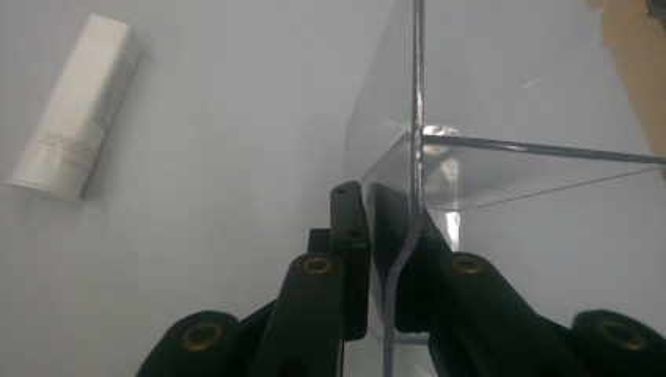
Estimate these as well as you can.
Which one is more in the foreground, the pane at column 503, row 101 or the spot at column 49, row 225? Going with the spot at column 49, row 225.
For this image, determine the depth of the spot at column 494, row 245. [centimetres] 20.7cm, roughly.
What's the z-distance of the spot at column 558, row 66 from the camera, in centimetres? It's about 25.0cm away.
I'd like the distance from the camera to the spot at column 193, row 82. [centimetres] Its depth is about 18.9cm.
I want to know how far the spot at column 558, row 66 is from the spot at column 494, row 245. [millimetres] Looks like 149mm.
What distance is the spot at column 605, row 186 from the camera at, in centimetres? The camera is 23.5cm from the spot at column 605, row 186.
